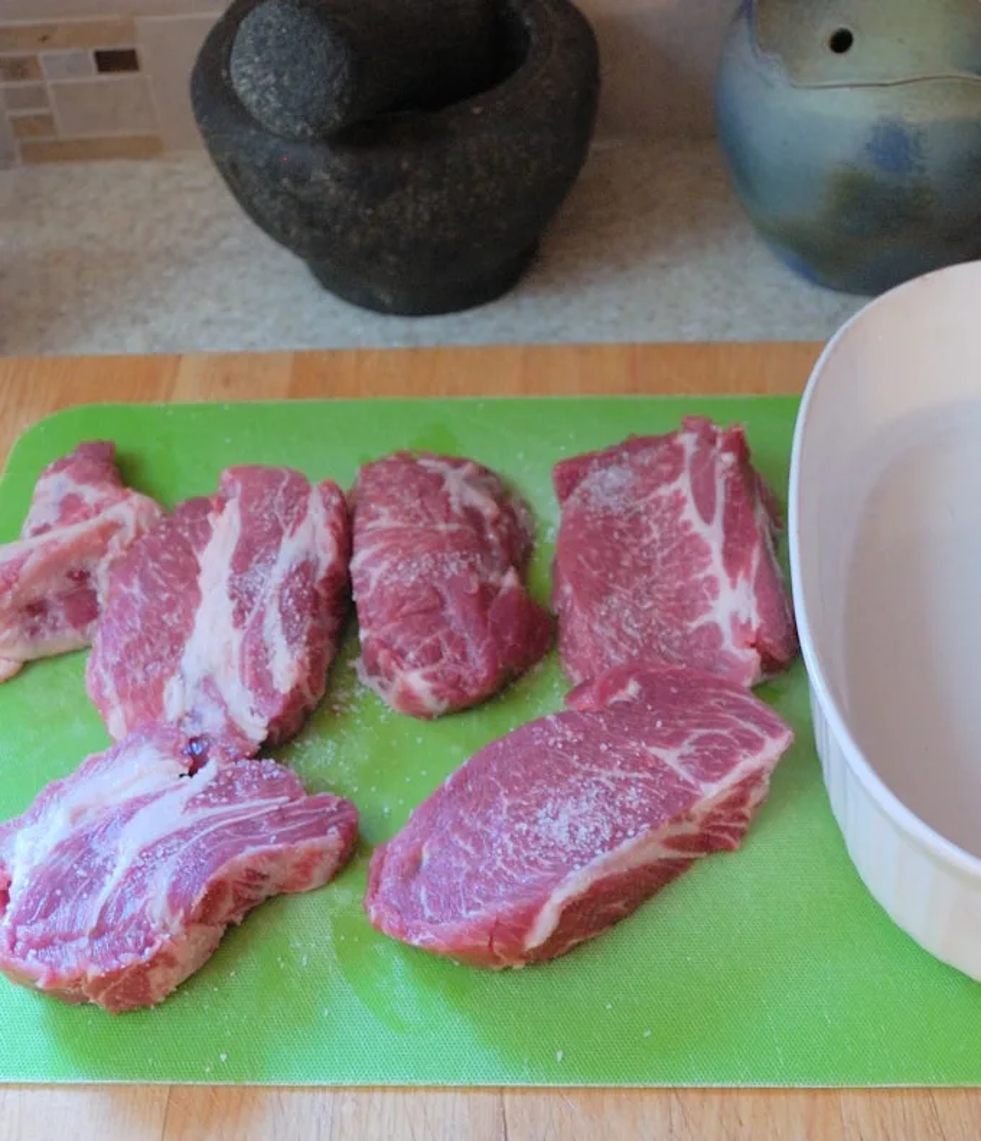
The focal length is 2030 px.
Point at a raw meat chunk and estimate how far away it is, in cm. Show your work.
Pixel: (577, 817)
Edges: (378, 929), (768, 707)
Size in the image = √((768 − 378)² + (929 − 707)²) = 449 px
True size ≈ 14.0 cm
Depth = focal length × true size / size in the image = 2030 × 14.0 / 449 = 63.3 cm
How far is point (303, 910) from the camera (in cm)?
63.6
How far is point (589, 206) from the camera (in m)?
0.837
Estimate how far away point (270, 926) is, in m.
0.634
